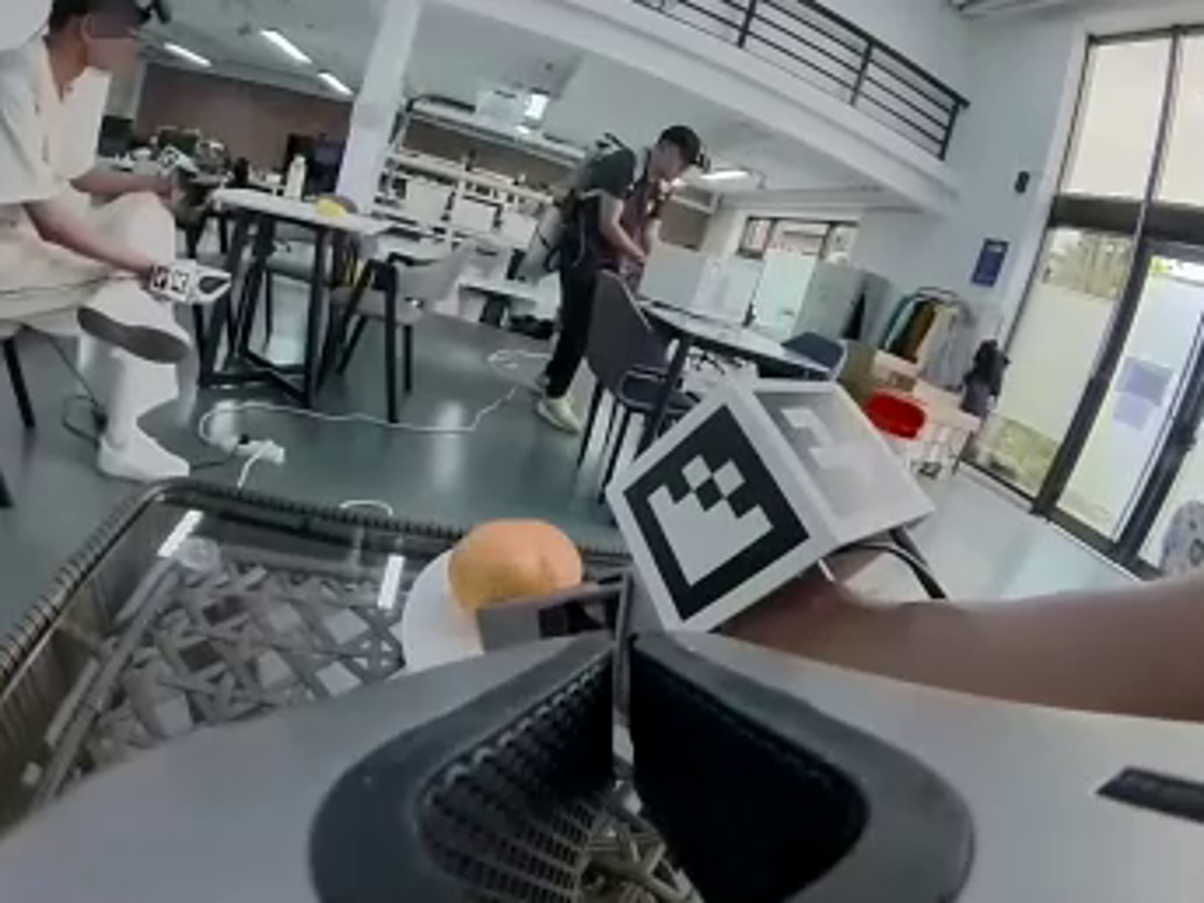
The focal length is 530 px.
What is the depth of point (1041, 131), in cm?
359.5
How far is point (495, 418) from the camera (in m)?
2.34
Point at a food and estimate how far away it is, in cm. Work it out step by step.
Location: (505, 561)
Endpoints: (450, 573), (573, 545)
Size in the image = sqrt((573 - 450)^2 + (573 - 545)^2) = 126 px
Actual size ≈ 6.9 cm
Depth = focal length * actual size / size in the image = 530 * 6.9 / 126 = 29.0 cm
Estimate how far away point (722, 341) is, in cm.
170.3
